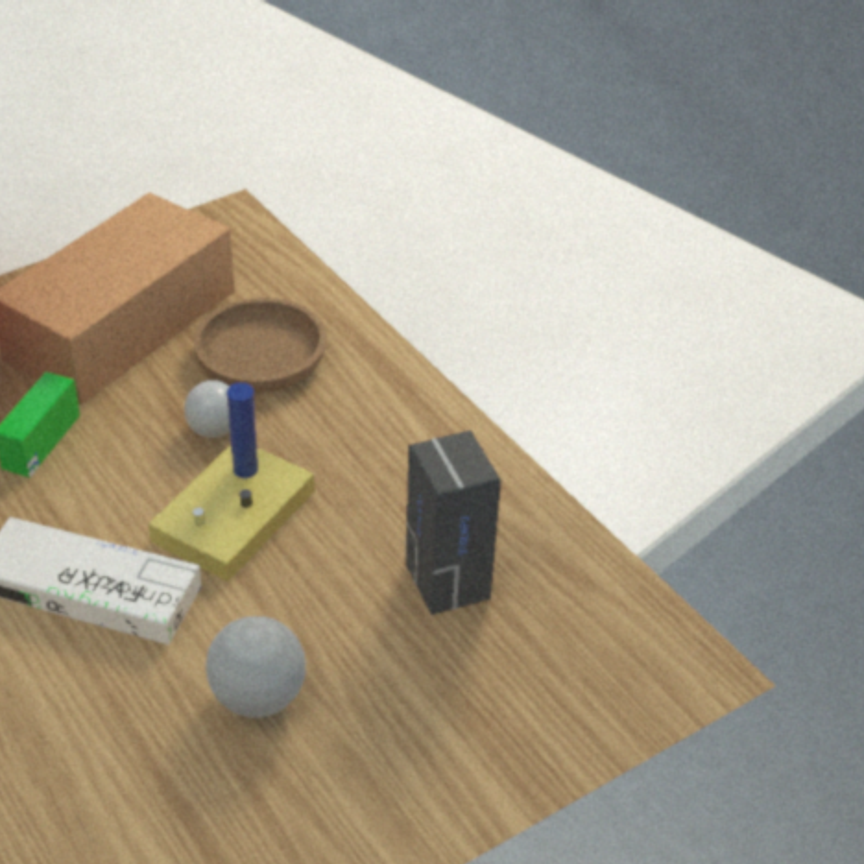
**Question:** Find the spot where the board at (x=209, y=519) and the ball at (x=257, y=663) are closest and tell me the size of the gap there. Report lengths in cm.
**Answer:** 4.9

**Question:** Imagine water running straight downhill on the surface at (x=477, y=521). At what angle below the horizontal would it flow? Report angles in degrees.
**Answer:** 90

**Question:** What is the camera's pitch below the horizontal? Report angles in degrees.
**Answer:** 42

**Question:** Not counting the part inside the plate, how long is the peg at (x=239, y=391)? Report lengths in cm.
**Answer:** 5.1

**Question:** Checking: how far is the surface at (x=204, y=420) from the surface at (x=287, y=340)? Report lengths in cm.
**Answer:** 9.4

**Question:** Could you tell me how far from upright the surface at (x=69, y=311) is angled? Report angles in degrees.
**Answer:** 90

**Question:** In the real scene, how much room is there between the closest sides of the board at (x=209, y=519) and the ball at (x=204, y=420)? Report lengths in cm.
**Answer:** 1.0

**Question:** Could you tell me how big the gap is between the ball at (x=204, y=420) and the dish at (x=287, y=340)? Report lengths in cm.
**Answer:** 1.2

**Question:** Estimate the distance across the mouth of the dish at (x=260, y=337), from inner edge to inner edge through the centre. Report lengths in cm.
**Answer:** 6.6

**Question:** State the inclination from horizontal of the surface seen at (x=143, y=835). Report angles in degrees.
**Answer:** 0

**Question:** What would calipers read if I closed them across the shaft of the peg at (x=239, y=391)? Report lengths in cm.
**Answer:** 1.3

